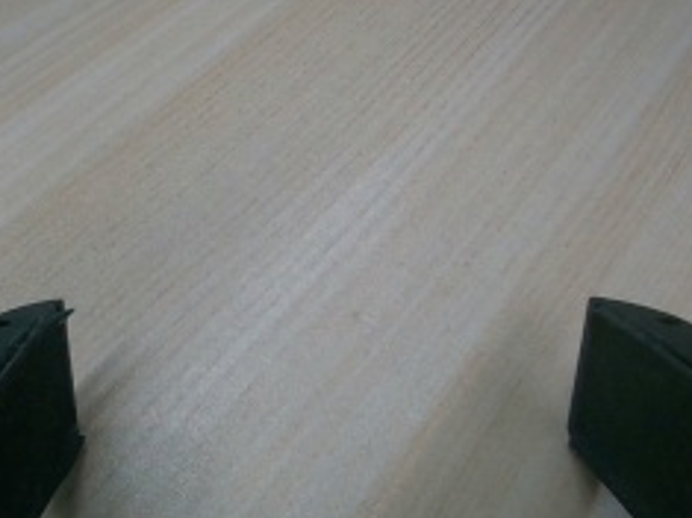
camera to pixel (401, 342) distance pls approximately 111 mm
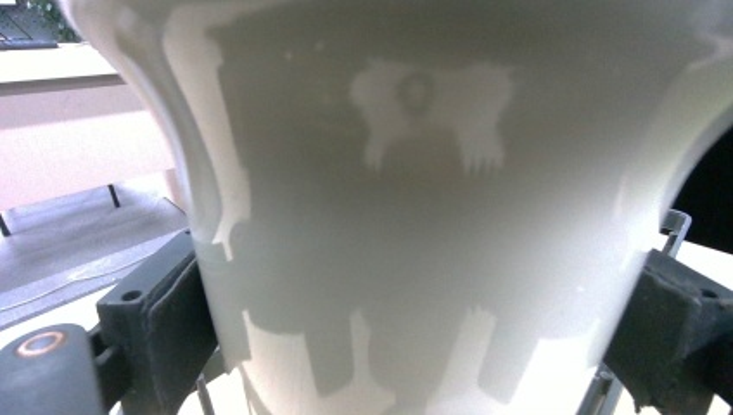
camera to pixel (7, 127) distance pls approximately 1063 mm
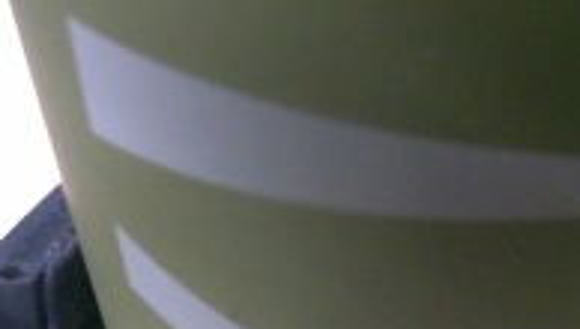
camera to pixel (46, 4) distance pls approximately 44 mm
